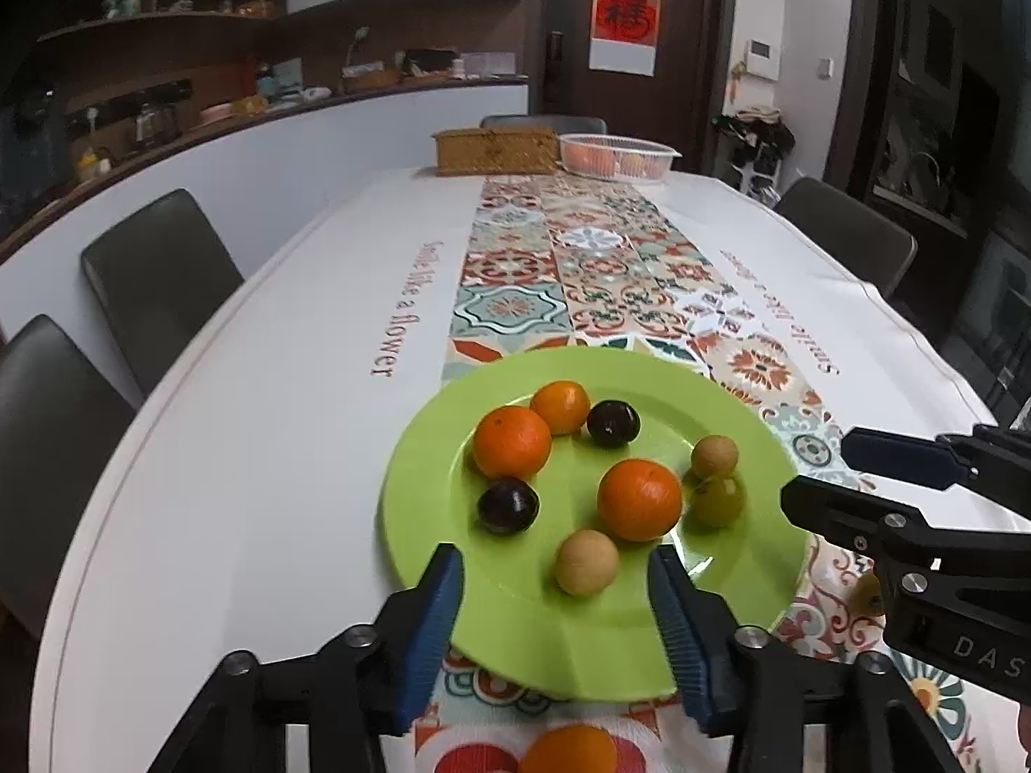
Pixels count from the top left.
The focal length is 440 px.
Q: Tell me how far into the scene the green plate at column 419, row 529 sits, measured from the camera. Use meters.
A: Looks like 0.19 meters.
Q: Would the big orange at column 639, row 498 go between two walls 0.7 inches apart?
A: No
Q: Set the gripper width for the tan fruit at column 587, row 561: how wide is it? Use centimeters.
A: I'd estimate 3 centimeters.
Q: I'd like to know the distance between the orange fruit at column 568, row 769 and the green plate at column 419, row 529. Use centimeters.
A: Around 12 centimeters, point to point.
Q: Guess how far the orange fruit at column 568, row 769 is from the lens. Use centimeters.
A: It's about 12 centimeters away.
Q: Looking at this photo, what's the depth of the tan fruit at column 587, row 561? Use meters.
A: The tan fruit at column 587, row 561 sits about 0.18 meters away.
